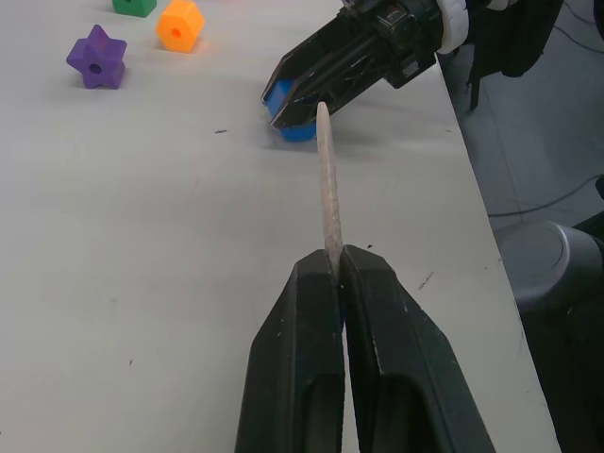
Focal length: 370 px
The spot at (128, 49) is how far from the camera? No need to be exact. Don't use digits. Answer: twenty-nine centimetres
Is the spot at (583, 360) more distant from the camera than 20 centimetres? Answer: yes
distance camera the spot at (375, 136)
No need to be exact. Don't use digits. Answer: twenty-five centimetres
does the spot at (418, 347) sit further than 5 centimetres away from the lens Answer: yes
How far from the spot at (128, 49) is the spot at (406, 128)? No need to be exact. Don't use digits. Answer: twenty-three centimetres
